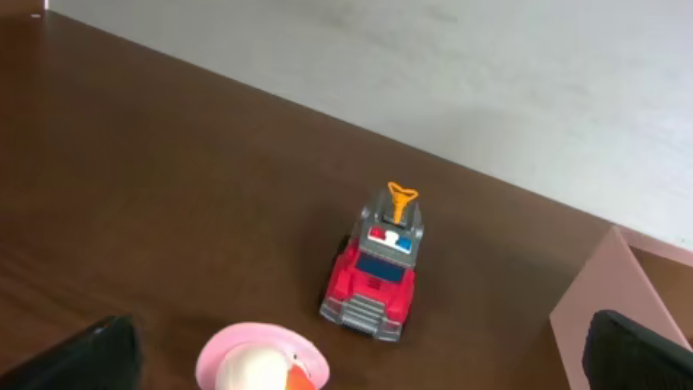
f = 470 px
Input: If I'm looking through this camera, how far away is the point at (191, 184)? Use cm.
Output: Approximately 42.3 centimetres.
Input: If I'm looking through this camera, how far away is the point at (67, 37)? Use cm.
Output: Approximately 60.7 centimetres.
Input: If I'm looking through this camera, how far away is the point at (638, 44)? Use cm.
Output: Approximately 51.1 centimetres.
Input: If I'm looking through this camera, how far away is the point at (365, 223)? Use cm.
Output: Approximately 32.6 centimetres.
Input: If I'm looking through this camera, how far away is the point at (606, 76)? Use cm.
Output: Approximately 53.5 centimetres.
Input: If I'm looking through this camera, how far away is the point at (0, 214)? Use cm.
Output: Approximately 33.2 centimetres.
